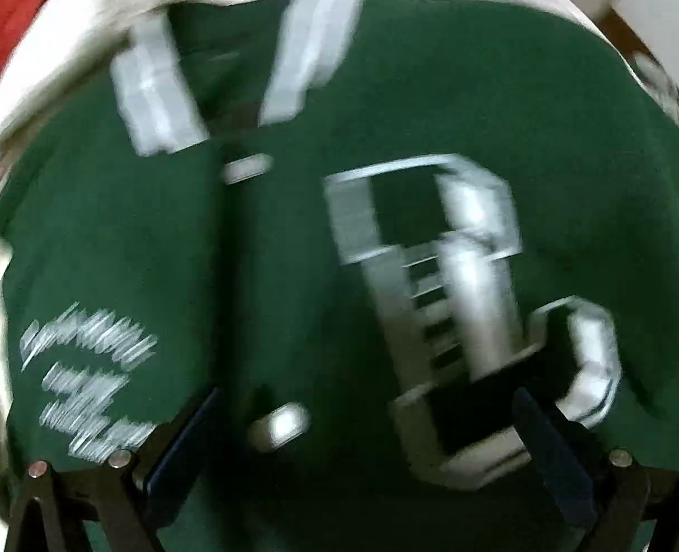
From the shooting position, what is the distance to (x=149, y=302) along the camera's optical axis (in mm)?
153

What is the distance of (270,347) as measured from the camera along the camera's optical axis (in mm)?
143

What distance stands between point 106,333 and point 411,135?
18.6 centimetres

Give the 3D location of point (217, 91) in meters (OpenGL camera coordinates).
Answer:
(-0.082, 0.119, -0.191)

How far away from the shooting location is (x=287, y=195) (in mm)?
157

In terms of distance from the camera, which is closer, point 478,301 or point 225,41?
point 478,301

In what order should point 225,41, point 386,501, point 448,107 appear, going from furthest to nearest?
1. point 225,41
2. point 448,107
3. point 386,501

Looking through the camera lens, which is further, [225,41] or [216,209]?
[225,41]

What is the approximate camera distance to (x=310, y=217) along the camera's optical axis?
5.95 inches

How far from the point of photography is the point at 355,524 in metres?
0.111

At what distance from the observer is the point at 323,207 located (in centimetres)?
15.0

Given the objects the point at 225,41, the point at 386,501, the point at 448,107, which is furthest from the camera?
the point at 225,41

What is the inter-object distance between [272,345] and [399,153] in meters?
0.101

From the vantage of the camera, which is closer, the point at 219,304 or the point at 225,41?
the point at 219,304

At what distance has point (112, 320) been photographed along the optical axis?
0.154m

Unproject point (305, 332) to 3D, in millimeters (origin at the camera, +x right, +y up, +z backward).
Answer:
(-14, -23, -140)

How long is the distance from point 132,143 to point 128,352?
13.0cm

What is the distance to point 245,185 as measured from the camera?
166 mm

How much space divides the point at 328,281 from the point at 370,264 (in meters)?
0.019

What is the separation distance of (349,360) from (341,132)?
106 millimetres

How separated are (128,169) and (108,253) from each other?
54mm

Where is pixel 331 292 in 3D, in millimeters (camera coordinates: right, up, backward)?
(-3, -7, -142)

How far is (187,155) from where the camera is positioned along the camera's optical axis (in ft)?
0.565
